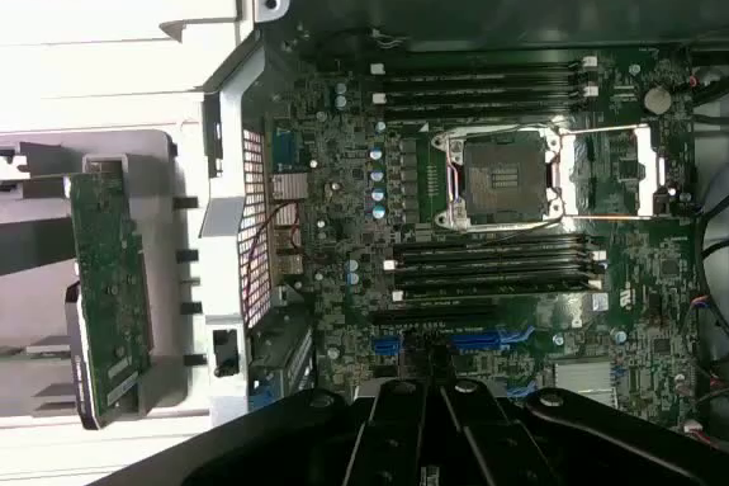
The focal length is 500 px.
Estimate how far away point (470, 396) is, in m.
0.11
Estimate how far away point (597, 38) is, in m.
0.34
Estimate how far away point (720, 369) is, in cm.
37.0
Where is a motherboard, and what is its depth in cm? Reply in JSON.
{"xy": [491, 202], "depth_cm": 35.9}
